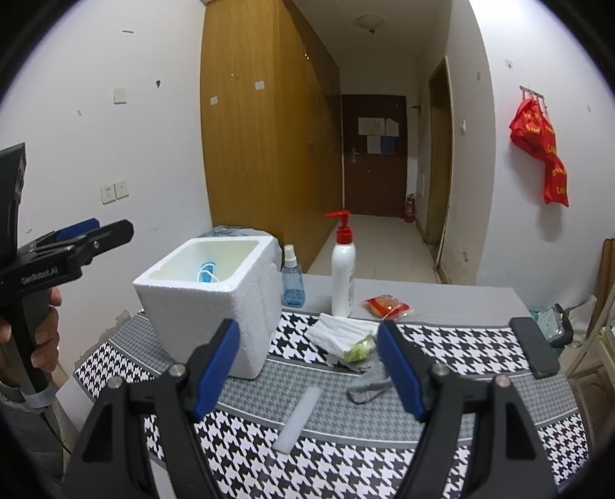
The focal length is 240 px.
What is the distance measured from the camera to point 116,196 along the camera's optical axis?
2.818ft

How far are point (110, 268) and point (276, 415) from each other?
45.17 inches

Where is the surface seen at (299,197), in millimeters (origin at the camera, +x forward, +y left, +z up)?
(1799, 67, 496)

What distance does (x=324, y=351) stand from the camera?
1.191 feet

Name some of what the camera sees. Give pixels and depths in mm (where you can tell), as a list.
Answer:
- red packet (386,307): 419 mm
- grey sock (369,382): 266 mm
- blue spray bottle (293,284): 461 mm
- black phone (534,347)
- white strip (300,417): 250 mm
- folded white cloth (342,332): 343 mm

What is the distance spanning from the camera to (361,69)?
9.004 ft

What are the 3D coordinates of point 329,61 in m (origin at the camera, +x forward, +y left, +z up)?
(2.267, -0.283, 2.641)

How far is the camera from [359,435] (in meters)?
0.22

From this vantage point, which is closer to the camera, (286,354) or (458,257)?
(286,354)

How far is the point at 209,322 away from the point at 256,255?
0.376 ft

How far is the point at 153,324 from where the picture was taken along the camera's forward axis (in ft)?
0.95

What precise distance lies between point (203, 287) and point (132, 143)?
1.21m

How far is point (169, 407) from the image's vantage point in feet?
0.18

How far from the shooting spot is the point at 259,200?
4.885ft

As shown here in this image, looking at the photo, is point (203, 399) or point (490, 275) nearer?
point (203, 399)

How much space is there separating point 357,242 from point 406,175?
1587 millimetres

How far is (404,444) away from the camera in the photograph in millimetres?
200
